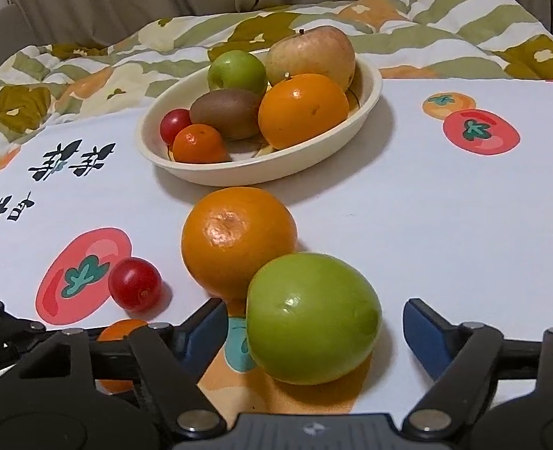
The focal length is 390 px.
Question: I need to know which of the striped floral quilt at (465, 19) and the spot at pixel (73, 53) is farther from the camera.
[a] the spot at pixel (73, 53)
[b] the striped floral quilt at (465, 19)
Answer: [a]

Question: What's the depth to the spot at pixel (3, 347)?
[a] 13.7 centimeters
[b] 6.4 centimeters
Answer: [a]

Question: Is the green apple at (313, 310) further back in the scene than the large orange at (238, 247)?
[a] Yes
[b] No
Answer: [b]

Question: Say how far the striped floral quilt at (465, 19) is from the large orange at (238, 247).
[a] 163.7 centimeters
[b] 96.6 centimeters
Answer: [b]

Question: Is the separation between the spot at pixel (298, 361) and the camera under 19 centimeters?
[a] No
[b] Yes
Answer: [b]

